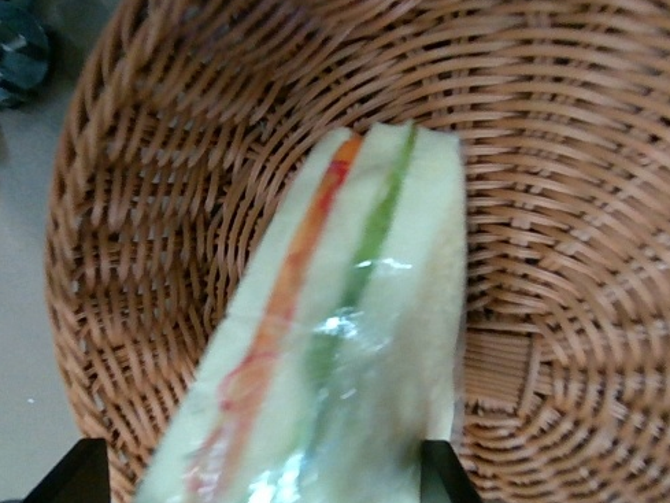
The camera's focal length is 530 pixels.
Q1. Which of the basket at (x=636, y=281) and the sandwich at (x=319, y=406) is at the front, depth-wise?
A1. sandwich

Q2. How much distance lies between the sandwich at (x=319, y=406) and the basket at (x=636, y=281), point to point, in inches? Roughly is fine. Just the number.
A2. 4

Q3. How far is the spot at (x=71, y=221) from me, looking through this camera, in inches? Roughly is fine. Just the number.
A3. 7

Q4. Tell me the distance from the viewpoint to the spot at (x=567, y=222). Answer in inches. Roughly is fine. Just the number.
A4. 6

Q5. Which is farther away in this picture, the spot at (x=361, y=428) or the spot at (x=413, y=62)?
A5. spot at (x=413, y=62)

Q6. how far away is the spot at (x=17, y=118) from the camera in this shot
Answer in inches. Roughly is fine. Just the number.
A6. 9

